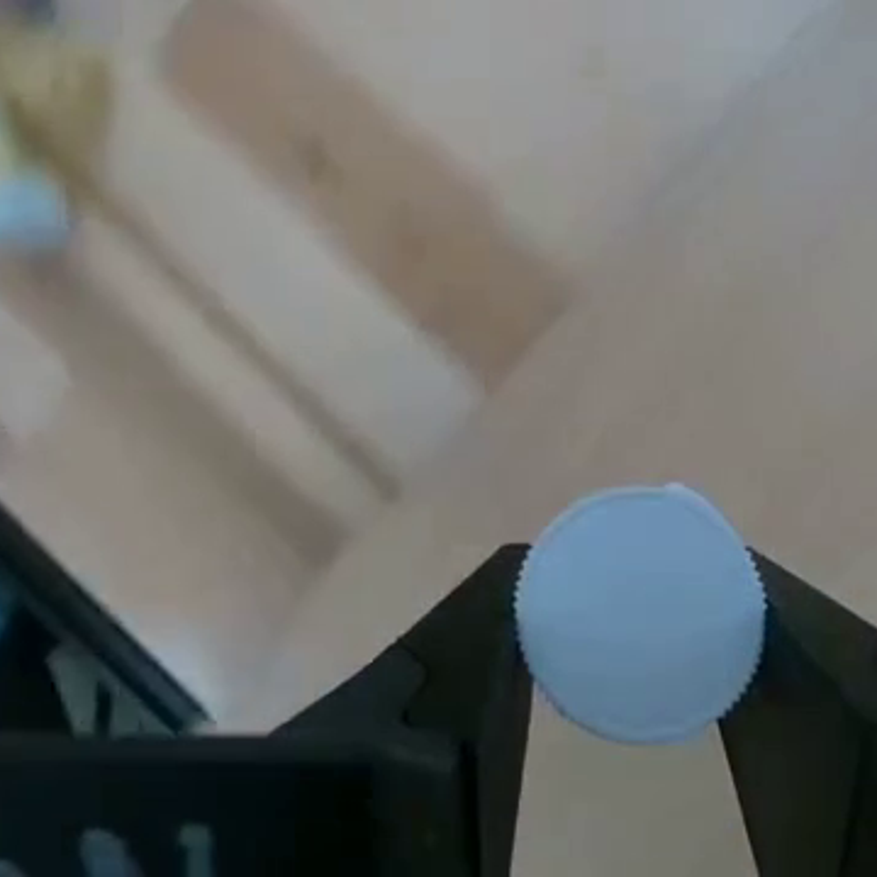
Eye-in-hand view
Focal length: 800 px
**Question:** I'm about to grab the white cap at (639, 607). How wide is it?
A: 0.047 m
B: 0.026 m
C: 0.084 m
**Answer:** B

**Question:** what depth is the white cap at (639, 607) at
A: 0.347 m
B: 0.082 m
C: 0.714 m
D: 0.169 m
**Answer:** B

